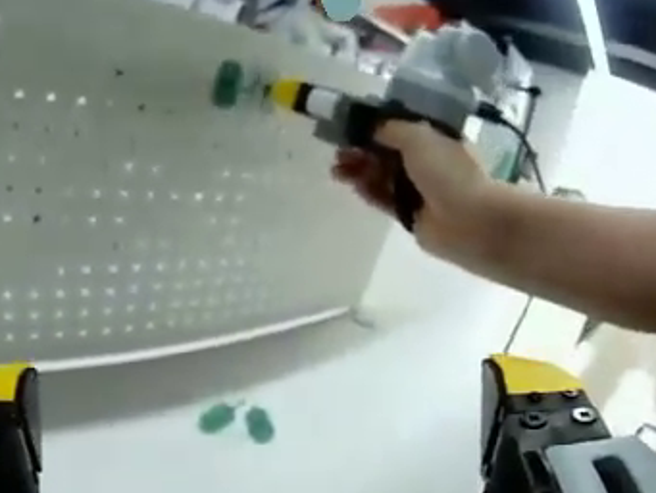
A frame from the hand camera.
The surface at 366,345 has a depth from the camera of 62.6 cm.
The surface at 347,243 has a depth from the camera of 60.6 cm.
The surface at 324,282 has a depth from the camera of 61.3 cm.
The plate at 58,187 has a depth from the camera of 27.4 cm.
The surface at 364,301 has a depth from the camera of 76.0 cm.
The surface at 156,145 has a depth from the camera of 32.1 cm.
